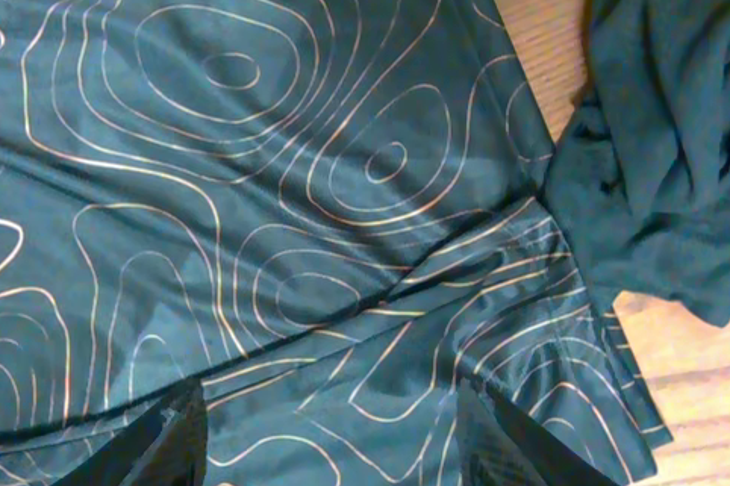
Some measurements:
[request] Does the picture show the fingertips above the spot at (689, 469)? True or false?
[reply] True.
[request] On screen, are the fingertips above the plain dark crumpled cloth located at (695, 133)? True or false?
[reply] False.
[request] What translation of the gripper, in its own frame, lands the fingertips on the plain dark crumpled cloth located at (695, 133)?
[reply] The gripper should go 0.144 m to the right, 0.029 m up and 0.120 m forward.
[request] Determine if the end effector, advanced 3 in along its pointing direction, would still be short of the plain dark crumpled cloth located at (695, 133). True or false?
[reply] true
